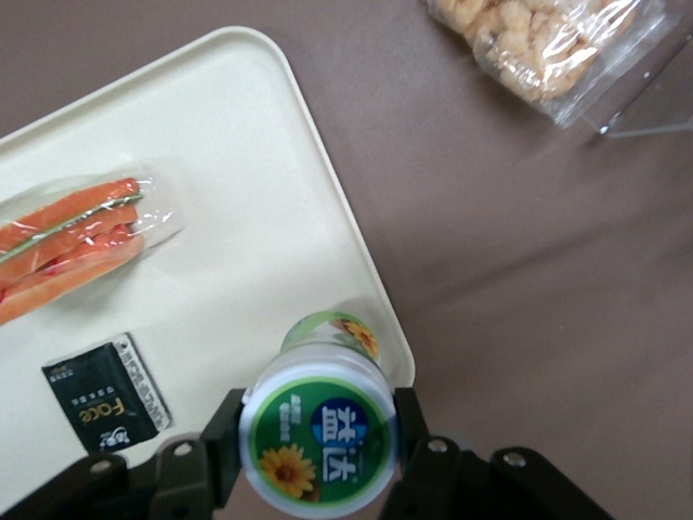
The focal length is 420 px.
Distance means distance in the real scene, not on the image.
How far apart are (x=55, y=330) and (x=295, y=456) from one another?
0.837ft

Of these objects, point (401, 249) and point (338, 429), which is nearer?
point (338, 429)

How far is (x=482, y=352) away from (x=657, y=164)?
0.163 m

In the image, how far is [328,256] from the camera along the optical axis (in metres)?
0.279

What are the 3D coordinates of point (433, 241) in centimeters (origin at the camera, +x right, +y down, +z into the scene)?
(5.4, -1.3, 27.6)

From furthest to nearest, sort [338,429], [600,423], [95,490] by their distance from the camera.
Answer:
[600,423] > [338,429] > [95,490]

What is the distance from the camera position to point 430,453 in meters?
0.102

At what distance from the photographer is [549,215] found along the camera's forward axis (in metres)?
0.269

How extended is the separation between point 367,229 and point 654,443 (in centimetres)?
25.4

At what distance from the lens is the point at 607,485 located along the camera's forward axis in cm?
30.0

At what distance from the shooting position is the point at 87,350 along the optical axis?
0.970 feet

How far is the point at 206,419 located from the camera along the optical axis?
304 millimetres

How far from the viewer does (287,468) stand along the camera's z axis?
13.5cm

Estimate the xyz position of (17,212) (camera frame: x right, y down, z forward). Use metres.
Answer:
(-0.173, -0.025, 0.215)

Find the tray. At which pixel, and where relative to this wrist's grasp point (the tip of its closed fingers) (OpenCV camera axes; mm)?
(239, 184), offset (-63, -103, 119)

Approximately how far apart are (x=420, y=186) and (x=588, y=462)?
232mm

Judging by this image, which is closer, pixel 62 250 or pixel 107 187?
pixel 62 250

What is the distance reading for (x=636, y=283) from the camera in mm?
273

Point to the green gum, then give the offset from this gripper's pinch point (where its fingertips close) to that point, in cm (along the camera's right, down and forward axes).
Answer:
[319, 434], offset (0.0, 0.3, -2.1)
